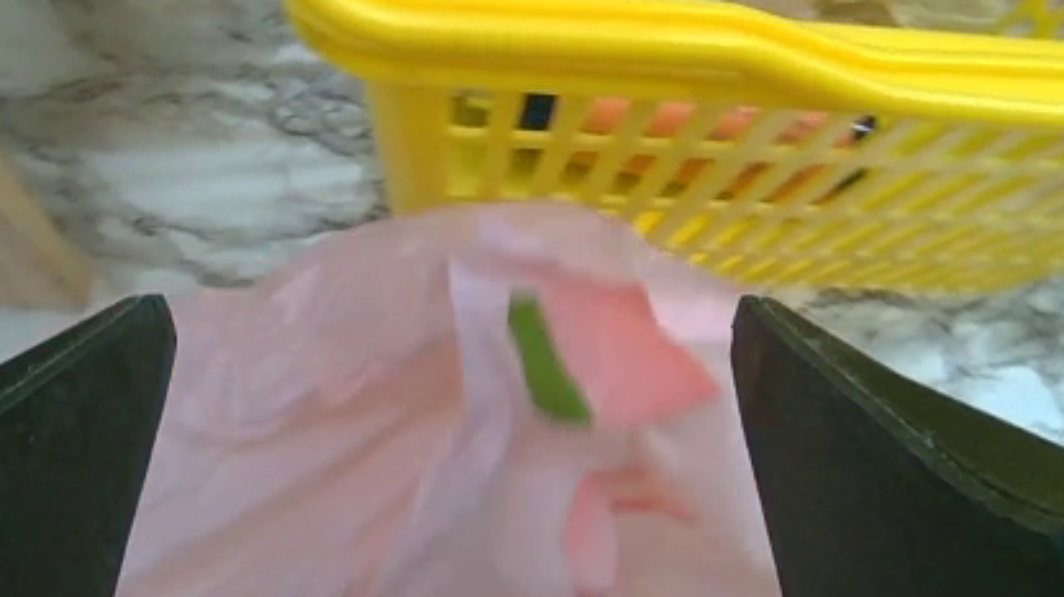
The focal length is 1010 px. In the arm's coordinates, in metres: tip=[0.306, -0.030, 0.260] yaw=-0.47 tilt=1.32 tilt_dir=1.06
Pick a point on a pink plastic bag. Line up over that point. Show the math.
Pink plastic bag: pixel (408, 585)
Where the gripper would land: (394, 526)
Offset right in the picture ≈ 0.002 m
Offset up in the picture ≈ -0.027 m
Picture right, in the arm's axes = (cos(yaw), sin(yaw)) = (cos(-0.47), sin(-0.47)) = (0.892, -0.453)
Picture up, in the arm's axes = (-sin(yaw), cos(yaw)) = (0.453, 0.892)
Move = offset right × picture right + offset up × picture up = 0.002 × (0.892, -0.453) + (-0.027) × (0.453, 0.892) = (-0.010, -0.025) m
Goal = tip + move = (0.306, -0.030) + (-0.010, -0.025) = (0.296, -0.055) m
Length of the move = √((-0.010)² + (-0.025)²) = 0.027 m
Lined up before the move (within 0.02 m)? 0.027 ≥ 0.02, so no
